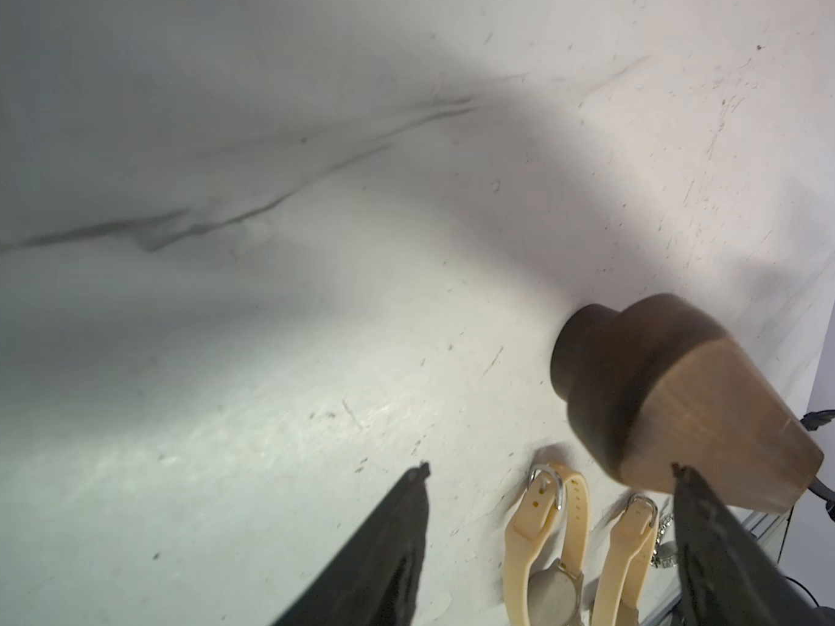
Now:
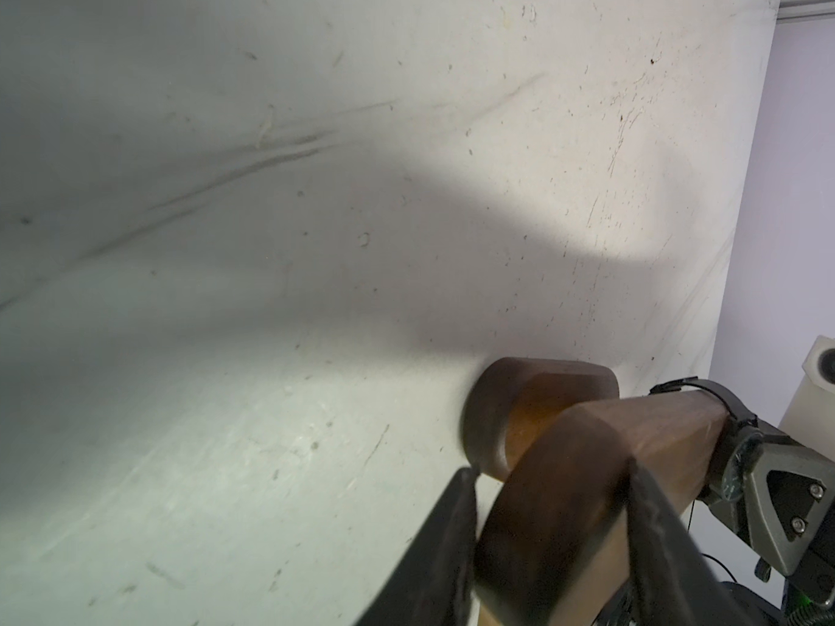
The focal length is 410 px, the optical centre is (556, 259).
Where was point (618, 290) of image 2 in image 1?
[711, 274]
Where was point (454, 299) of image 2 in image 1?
[561, 250]
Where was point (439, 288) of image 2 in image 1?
[549, 237]
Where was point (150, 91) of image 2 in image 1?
[373, 58]
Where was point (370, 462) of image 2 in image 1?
[487, 374]
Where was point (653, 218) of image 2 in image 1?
[753, 207]
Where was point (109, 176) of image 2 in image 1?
[346, 115]
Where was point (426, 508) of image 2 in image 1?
[526, 431]
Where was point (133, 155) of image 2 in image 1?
[360, 102]
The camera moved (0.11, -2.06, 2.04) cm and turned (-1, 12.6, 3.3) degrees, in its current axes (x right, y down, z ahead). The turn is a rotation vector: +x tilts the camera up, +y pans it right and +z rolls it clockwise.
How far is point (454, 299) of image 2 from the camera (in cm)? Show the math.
Match in image 1: (561, 250)
Lens distortion: small
Without the rotation = (561, 250) rotated by (1, -12.6, -3.3) degrees = (469, 245)
Disparity in y = 245 − 299 = -54 px
Pixels from centre = 245 − 259 = -14 px
Depth = (focal length × move down − pixels from centre × move ahead) ÷ disparity = (410 × (-2.06) − (-14) × 2.04) ÷ (-54) = (-844.6 − (-28.56)) ÷ (-54) = -816.04 ÷ (-54) = 15.1 cm
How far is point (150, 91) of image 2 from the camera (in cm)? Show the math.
Match in image 1: (373, 58)
Lens distortion: small, but non-square pixels can throw off triangulation
Depth ≈ 8.1 cm
